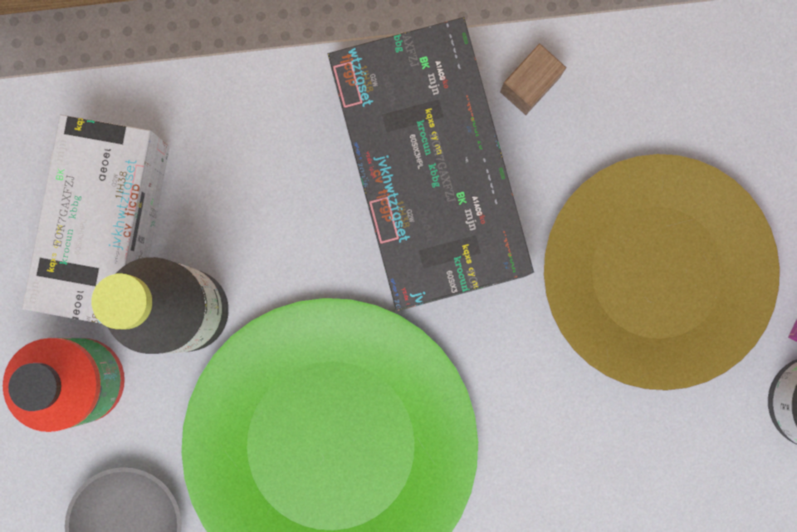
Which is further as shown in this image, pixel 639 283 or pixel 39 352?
pixel 639 283

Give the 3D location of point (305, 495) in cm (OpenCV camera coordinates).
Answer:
(-6.7, 16.4, 92.2)

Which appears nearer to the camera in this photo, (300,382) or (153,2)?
(300,382)

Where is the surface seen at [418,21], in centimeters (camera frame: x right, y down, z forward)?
(2.4, -30.3, 159.9)

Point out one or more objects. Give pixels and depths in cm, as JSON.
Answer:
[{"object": "box", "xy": [93, 212], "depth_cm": 86.2}]

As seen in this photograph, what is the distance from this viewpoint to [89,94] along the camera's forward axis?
942 mm

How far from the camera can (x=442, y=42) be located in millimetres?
876

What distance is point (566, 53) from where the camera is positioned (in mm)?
944

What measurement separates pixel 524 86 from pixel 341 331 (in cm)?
21.5

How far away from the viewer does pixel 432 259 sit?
34.17 inches

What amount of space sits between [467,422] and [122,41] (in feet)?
2.880

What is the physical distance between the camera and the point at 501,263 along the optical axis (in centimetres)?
86.8

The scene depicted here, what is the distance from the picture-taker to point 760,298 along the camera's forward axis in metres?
0.919

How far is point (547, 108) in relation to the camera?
942mm

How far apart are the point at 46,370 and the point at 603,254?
1.299 ft

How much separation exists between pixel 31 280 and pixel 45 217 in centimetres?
4.3

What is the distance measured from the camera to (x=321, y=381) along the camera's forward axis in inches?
36.48

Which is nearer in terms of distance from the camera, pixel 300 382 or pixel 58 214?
pixel 58 214
